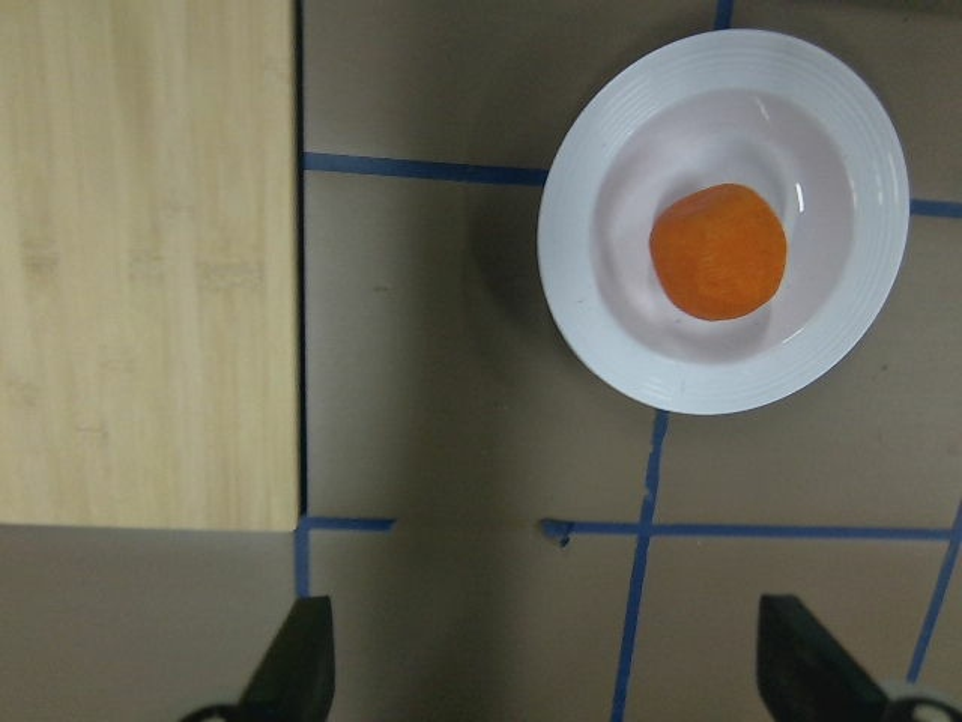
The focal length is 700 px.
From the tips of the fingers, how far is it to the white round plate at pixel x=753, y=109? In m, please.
~0.374 m
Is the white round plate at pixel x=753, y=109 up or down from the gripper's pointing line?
up
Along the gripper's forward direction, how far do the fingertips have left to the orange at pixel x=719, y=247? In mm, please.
~256 mm
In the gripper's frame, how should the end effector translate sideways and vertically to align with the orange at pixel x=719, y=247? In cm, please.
12.4 cm right; 9.9 cm up
